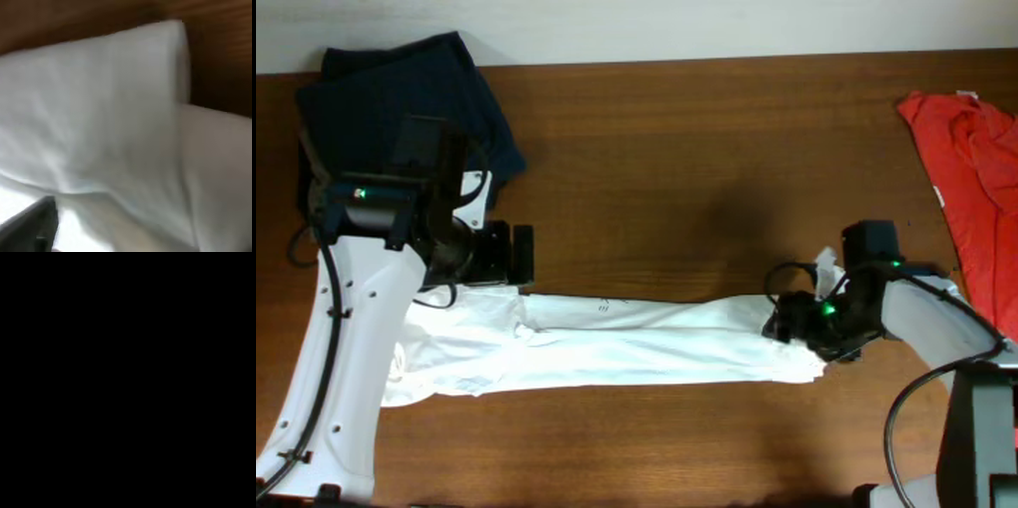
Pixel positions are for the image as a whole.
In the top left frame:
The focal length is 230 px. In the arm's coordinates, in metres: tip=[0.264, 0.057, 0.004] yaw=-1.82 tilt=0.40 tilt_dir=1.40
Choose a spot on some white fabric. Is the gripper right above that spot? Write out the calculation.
White fabric: pixel (124, 126)
Spot straight below the gripper: (137, 203)
Offset right in the picture ≈ -0.011 m
Offset up in the picture ≈ 0.030 m
Picture right, in the arm's axes = (cos(yaw), sin(yaw)) = (cos(-1.82), sin(-1.82)) = (-0.247, -0.969)
Picture up, in the arm's axes = (-sin(yaw), cos(yaw)) = (0.969, -0.247)
Move = offset right × picture right + offset up × picture up = -0.011 × (-0.247, -0.969) + 0.030 × (0.969, -0.247) = (0.032, 0.003) m
New position = tip + move = (0.264, 0.057) + (0.032, 0.003) = (0.296, 0.060) m
Length of the move = √(0.032² + 0.003²) = 0.032 m
Lined up (within 0.02 m)? 0.032 ≥ 0.02, so no
